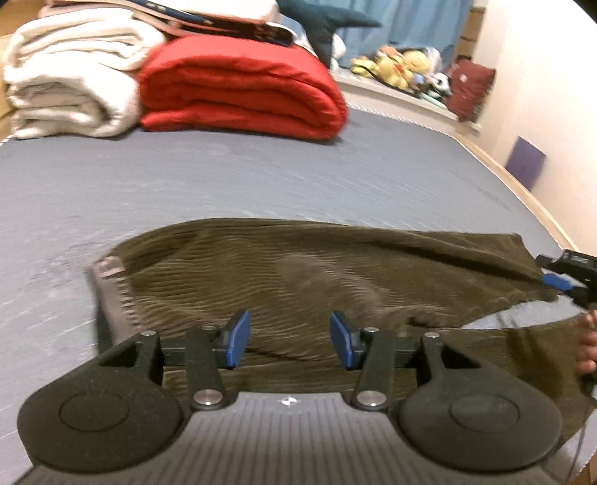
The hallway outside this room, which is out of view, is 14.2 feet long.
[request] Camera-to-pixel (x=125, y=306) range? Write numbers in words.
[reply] Twenty-six centimetres.
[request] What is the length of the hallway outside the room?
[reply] The hallway is 14.2 feet long.
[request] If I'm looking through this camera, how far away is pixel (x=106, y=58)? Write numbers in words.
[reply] Fifty centimetres.
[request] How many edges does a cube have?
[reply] A cube has 12 edges.
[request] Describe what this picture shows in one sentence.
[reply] A gripper with black and blue fingers is held over a dark olive-brown garment spread on a grey-blue surface, with folded bedding and soft toys in the background.
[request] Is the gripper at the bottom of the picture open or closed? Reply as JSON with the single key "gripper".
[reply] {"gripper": "open"}
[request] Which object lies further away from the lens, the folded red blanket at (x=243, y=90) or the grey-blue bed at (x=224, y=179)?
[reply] The folded red blanket.
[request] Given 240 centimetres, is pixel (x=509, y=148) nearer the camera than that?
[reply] Yep.
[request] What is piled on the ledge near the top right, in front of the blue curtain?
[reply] Soft toys
